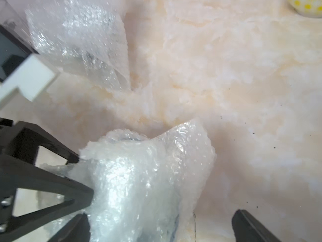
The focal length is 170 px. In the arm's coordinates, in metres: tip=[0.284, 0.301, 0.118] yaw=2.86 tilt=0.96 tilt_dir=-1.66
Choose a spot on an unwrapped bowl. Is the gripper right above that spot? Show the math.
Unwrapped bowl: at (320, 0)
Going straight down, the gripper lands at: (187, 221)
Gap right in the picture ~ 0.188 m
Gap up in the picture ~ 0.235 m
Picture right, in the arm's axes = (cos(yaw), sin(yaw)) = (cos(2.86), sin(2.86)) = (-0.961, 0.278)
Picture up, in the arm's axes = (-sin(yaw), cos(yaw)) = (-0.278, -0.961)
Move = gap right * picture right + gap up * picture up = 0.188 * (-0.961, 0.278) + 0.235 * (-0.278, -0.961) = (-0.246, -0.174) m
Target = tip + move = (0.284, 0.301) + (-0.246, -0.174) = (0.038, 0.127) m
Length of the move = sqrt((-0.246)**2 + (-0.174)**2) = 0.301 m
Lined up (within 0.02 m)? 0.301 >= 0.02, so no
